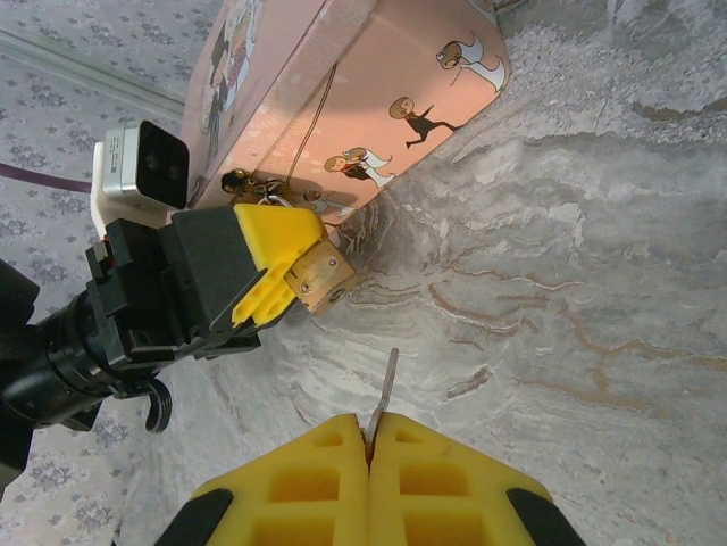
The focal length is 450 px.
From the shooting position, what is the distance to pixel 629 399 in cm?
12.7

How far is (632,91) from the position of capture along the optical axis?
0.145 metres

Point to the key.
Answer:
[387,381]

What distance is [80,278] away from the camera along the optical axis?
69.8 centimetres

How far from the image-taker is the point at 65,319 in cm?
22.7

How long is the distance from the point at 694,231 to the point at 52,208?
827 millimetres

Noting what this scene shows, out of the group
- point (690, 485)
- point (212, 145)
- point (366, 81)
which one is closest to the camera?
point (690, 485)

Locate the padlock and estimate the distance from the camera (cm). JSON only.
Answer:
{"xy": [324, 279], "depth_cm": 21.6}

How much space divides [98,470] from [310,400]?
569 millimetres

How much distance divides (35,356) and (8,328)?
2.1 centimetres

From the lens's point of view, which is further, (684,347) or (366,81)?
(366,81)

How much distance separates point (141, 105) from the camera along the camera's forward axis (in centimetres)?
81.7

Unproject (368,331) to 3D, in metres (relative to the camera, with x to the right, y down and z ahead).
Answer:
(0.002, 0.031, 0.238)

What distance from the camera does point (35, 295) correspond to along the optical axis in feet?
0.771

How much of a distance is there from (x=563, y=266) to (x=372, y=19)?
0.359 ft

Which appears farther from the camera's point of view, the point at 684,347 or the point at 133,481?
the point at 133,481

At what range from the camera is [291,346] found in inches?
12.06

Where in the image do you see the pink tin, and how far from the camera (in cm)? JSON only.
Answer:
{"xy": [375, 91], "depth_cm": 18.6}

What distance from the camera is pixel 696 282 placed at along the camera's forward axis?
0.119 m

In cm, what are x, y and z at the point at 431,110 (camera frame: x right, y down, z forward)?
(3.0, -7.3, 19.8)
